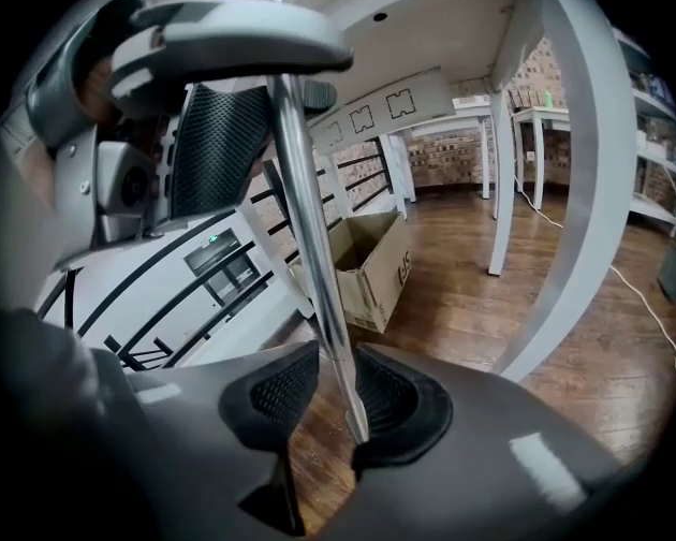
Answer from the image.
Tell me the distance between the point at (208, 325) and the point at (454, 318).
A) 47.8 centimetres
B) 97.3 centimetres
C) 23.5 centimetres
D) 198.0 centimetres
B) 97.3 centimetres
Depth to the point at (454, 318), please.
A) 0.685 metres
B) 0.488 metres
B) 0.488 metres
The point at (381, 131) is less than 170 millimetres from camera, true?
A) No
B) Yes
A) No
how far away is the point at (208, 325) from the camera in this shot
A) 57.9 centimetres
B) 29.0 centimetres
A) 57.9 centimetres
